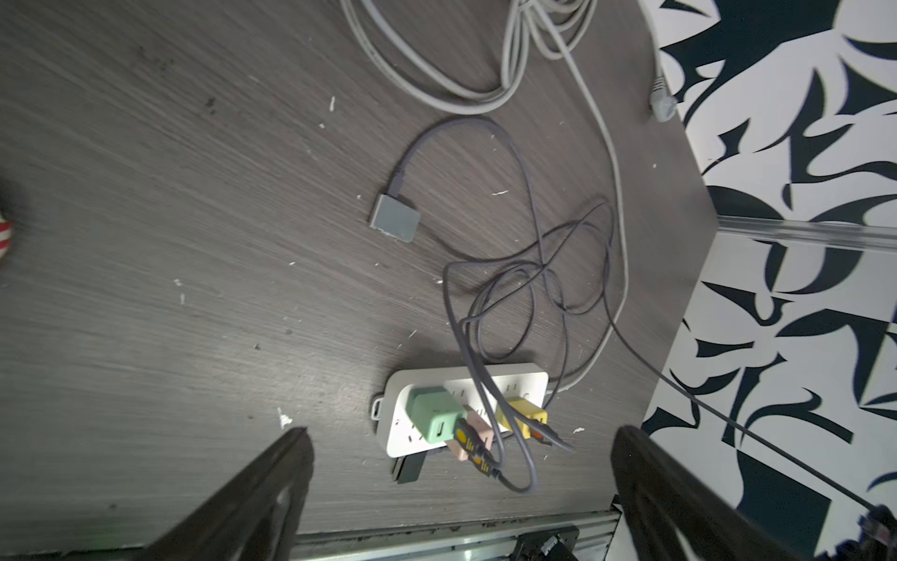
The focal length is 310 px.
Does the power strip lie on the left-hand or right-hand side of the gripper? Answer in JSON.
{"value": "right"}
How far in front of the tool tip does the power strip sit along the gripper's axis, ignoring sideways offset? Report lengths in millimeters. Answer in JSON.
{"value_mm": 230}
